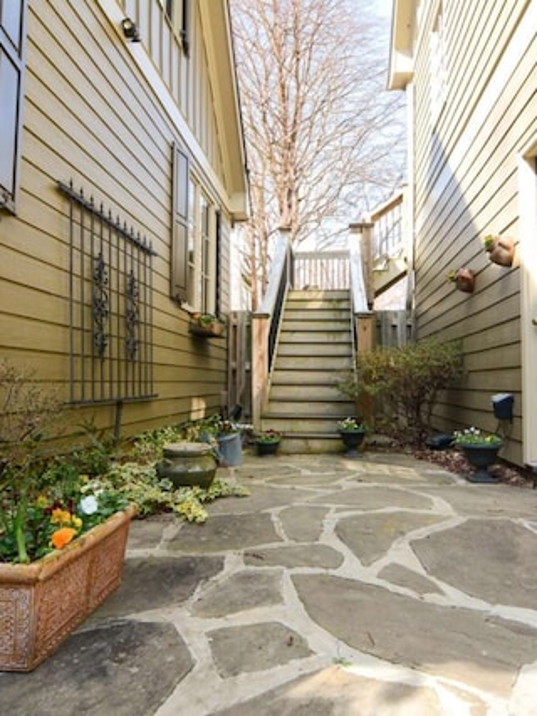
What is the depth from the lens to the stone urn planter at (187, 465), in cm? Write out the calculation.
Opposite edges: (157, 465), (218, 465)
Physical size parallel to the image plane ≈ 37.6 cm
Size in pixels = 218 − 157 = 61 px
Focal length ≈ 520 px
Depth = focal length × physical size ÷ size in pixels = 520 × 37.6 ÷ 61 = 320.5 cm
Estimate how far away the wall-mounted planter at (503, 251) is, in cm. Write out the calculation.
Opposite edges: (484, 249), (517, 249)
Physical size parallel to the image plane ≈ 24.4 cm
Size in pixels = 517 − 484 = 33 px
Depth = focal length × physical size ÷ size in pixels = 520 × 24.4 ÷ 33 = 384.5 cm
